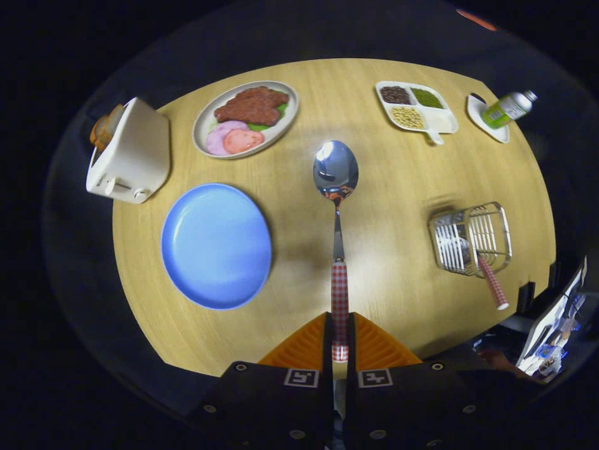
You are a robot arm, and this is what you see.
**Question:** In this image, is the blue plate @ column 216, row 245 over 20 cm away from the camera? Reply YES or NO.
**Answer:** YES

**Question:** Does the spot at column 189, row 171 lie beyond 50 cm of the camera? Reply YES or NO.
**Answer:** NO

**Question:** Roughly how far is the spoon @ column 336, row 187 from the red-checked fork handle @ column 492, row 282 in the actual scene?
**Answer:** Around 21.5 cm.

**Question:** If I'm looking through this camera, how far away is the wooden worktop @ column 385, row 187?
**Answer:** Looks like 28.7 cm.

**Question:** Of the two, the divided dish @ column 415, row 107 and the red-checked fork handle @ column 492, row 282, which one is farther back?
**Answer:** The divided dish lies farther out.

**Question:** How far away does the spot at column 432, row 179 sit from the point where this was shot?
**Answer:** Around 27.9 cm.

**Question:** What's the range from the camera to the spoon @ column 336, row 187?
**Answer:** Roughly 16.0 cm from the viewpoint.

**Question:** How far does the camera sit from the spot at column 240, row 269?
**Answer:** 29.4 cm from the camera.

